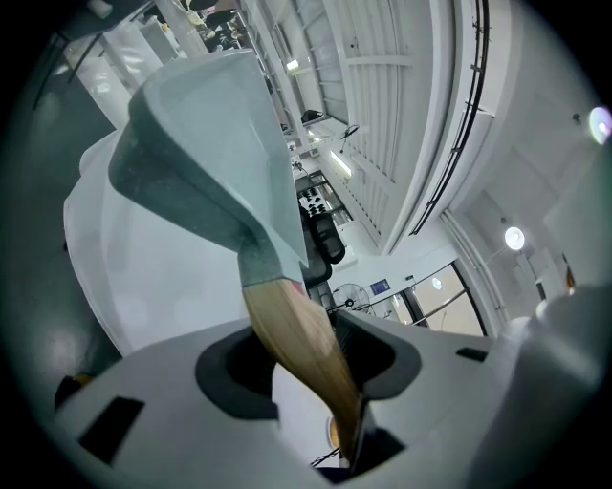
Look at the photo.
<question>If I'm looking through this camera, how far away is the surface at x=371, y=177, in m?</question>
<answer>2.568 m.</answer>
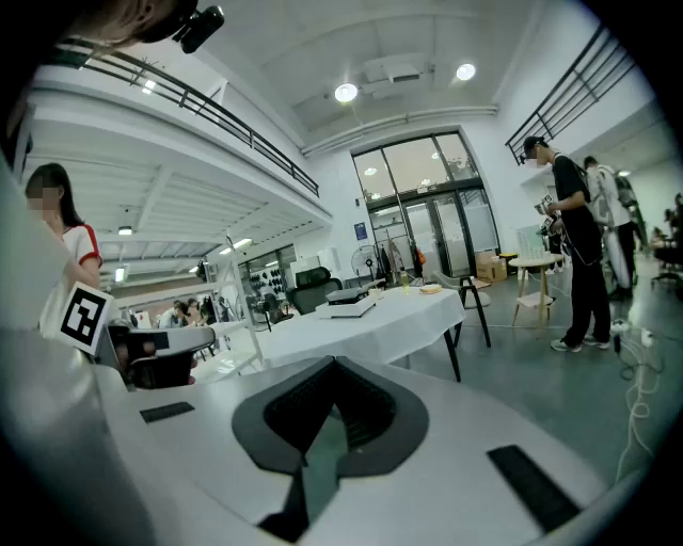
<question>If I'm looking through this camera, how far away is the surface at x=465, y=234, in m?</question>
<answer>3.628 m.</answer>
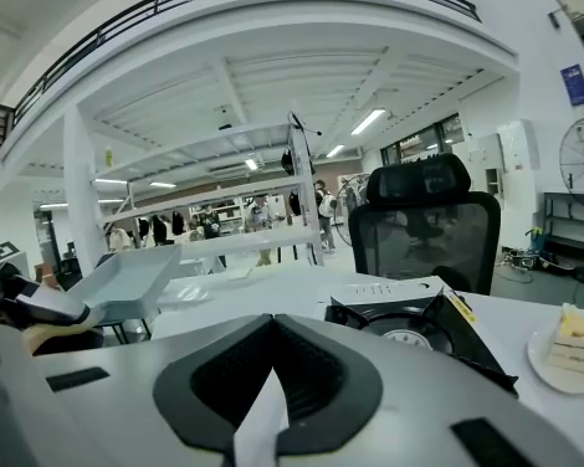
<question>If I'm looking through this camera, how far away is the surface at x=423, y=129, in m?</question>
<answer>3.496 m.</answer>
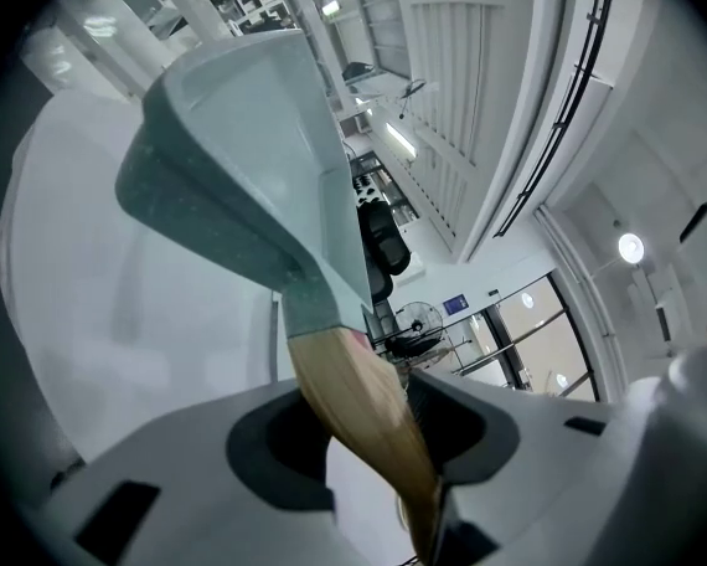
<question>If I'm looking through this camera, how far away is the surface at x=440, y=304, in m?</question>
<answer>3.357 m.</answer>
